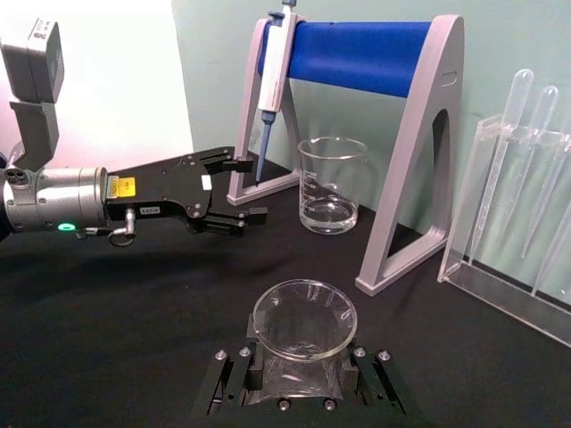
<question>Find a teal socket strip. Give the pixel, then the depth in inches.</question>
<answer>I can't spot any teal socket strip.</answer>
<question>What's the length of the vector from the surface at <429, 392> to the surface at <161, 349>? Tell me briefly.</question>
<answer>It's about 9.3 inches.</answer>
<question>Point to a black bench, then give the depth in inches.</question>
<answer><107, 343>, 13.1 inches</answer>
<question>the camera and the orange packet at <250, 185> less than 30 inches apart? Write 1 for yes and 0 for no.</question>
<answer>No orange packet in view, so I can't say.</answer>
